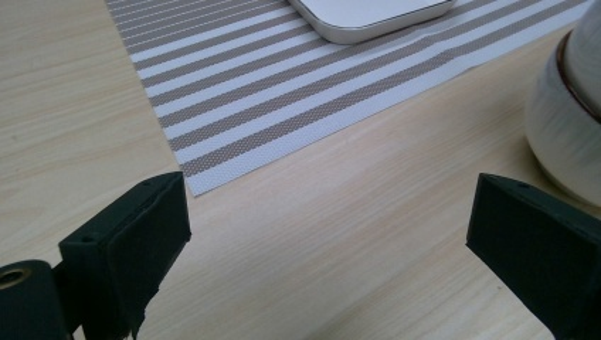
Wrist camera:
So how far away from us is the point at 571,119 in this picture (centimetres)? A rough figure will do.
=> 14 cm.
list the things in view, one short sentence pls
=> A striped placemat, part of a white object with rounded corners, a pale rounded ceramic-looking item, a wood-look tabletop and two dark gripper fingers.
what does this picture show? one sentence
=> A wrist-camera view of a light wood-look table with an open dark gripper in the foreground, a grey and white striped mat with a white rounded-corner object on it at the top, and a pale rounded item at the right edge.
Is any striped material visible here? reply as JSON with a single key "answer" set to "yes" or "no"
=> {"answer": "yes"}
